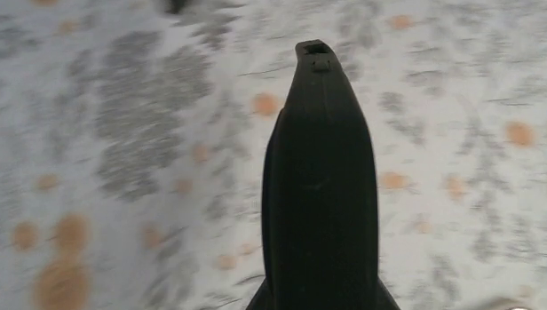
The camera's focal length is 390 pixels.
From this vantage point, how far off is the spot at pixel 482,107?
0.289 metres
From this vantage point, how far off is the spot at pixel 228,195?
0.310 metres
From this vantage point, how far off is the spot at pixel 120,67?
0.353 metres
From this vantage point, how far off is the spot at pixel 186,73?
0.341 metres
